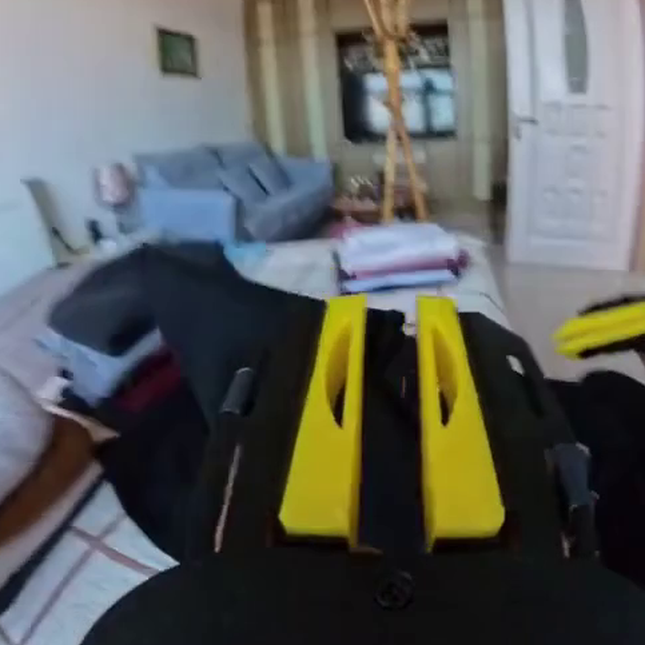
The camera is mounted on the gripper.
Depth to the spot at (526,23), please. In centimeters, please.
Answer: 150.8cm
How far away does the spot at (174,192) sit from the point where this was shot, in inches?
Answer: 84.7in
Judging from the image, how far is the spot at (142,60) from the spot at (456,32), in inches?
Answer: 107.3in
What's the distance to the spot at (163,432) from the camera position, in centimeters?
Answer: 53.0cm
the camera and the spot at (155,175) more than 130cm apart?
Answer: Yes
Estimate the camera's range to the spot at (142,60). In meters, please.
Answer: 2.231m
